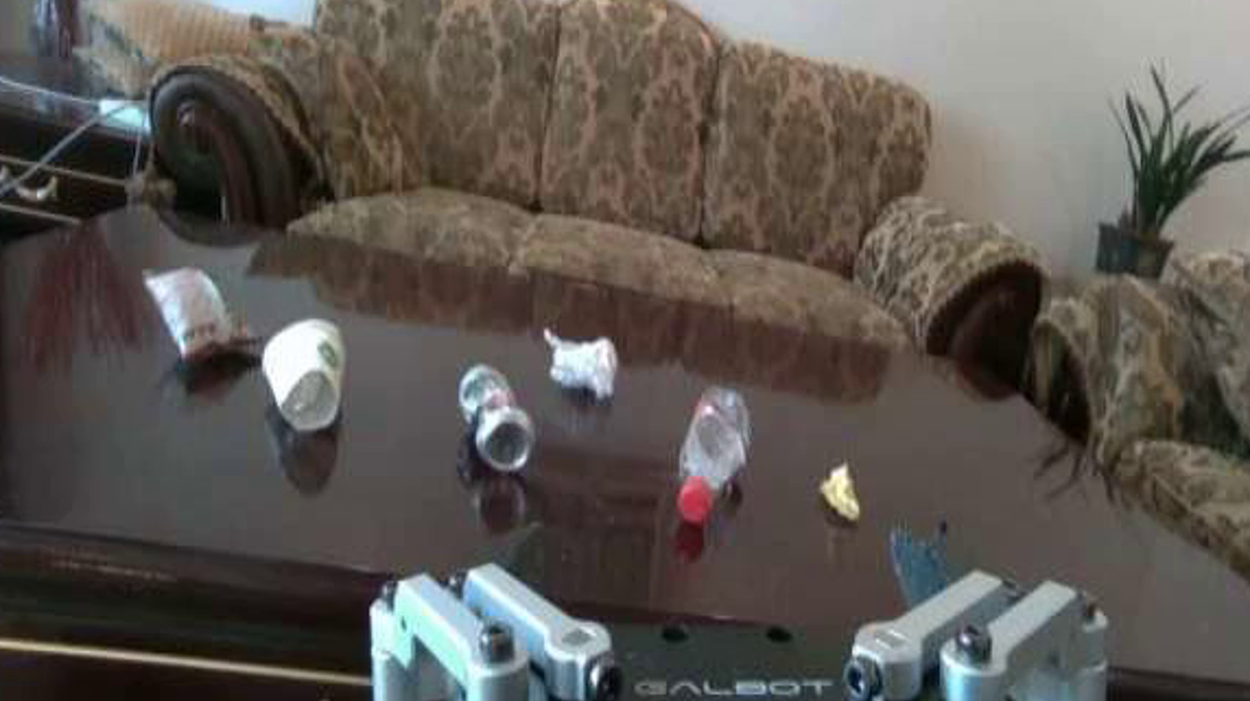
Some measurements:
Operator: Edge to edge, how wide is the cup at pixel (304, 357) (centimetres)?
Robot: roughly 8.1 centimetres
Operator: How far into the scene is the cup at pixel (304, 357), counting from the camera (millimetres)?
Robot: roughly 751 millimetres
